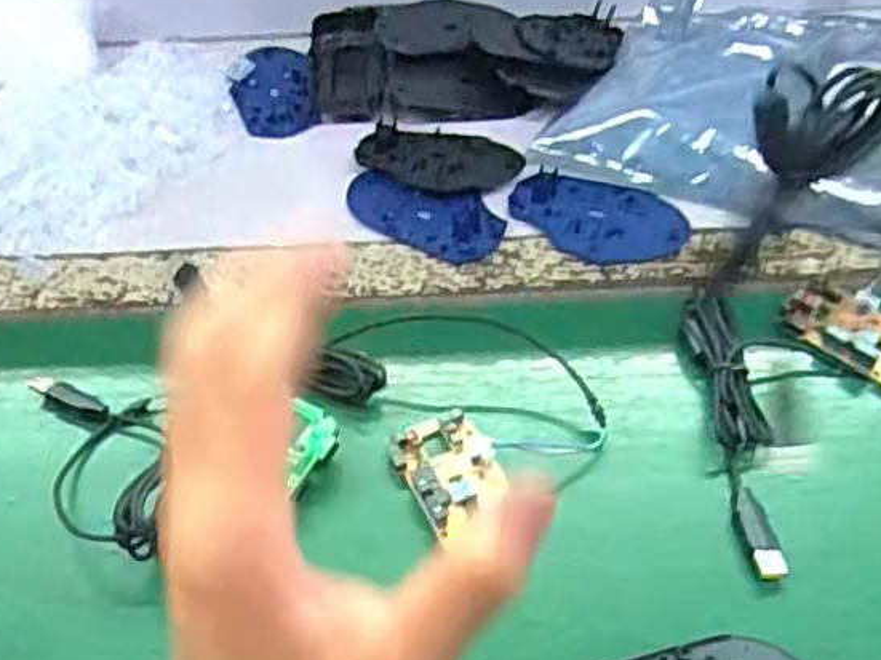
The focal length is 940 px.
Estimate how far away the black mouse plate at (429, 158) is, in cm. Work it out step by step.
Edges: (354, 150), (522, 171)
Actual size ~ 11.0 cm
Apparent size = sqrt((522 - 354)**2 + (171 - 150)**2) = 169 px
Depth = focal length * actual size / apparent size = 940 * 11.0 / 169 = 61.2 cm
